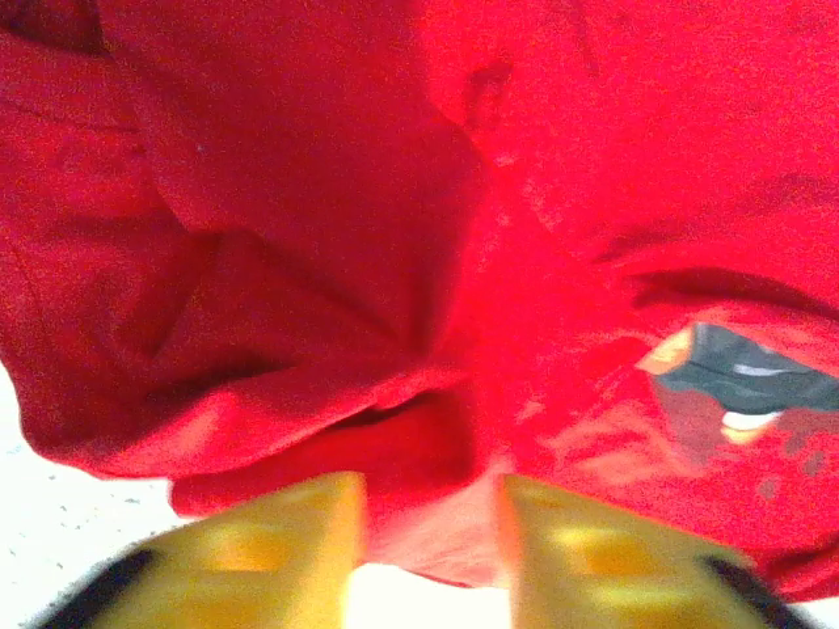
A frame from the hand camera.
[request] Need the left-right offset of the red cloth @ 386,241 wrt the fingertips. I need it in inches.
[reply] Best guess: 0.6 in left.
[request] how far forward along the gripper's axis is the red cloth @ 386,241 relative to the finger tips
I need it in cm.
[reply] 9.7 cm.
